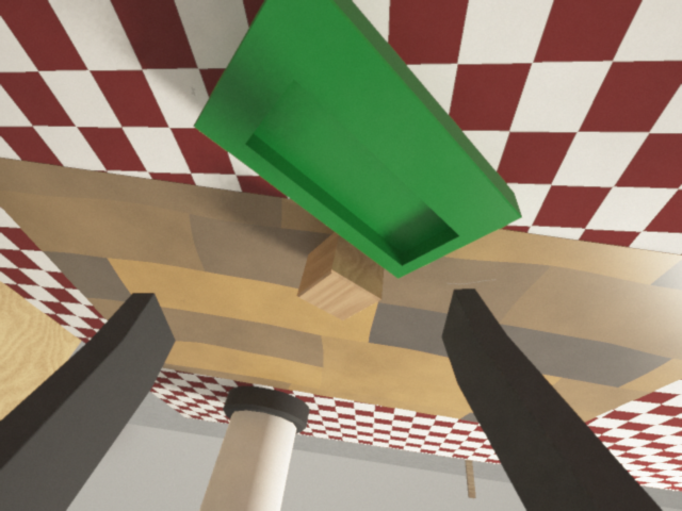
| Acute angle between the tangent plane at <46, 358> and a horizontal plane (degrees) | 90 |
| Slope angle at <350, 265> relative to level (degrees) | 90 |
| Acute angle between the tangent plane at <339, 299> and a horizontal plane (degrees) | 0 |
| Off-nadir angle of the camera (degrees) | 49 |
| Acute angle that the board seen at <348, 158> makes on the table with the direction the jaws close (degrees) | 42 |
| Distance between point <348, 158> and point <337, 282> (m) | 0.05 |
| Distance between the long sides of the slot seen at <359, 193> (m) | 0.03 |
